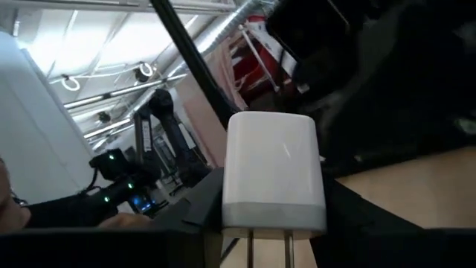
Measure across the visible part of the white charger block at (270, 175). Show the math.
True size ≈ 3.0 cm
Edge pixels: (224, 175), (321, 175)
Size in the image = 321 - 224 = 97 px
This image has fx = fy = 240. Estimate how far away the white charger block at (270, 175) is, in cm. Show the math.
Distance = focal length * true size / size in the image = 240 * 3.0 / 97 = 7.4 cm
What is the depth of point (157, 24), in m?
4.01
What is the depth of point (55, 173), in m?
2.27
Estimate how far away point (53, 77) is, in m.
3.55
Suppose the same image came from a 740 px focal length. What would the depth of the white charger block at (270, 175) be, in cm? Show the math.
Distance = focal length * true size / size in the image = 740 * 3.0 / 97 = 22.9 cm
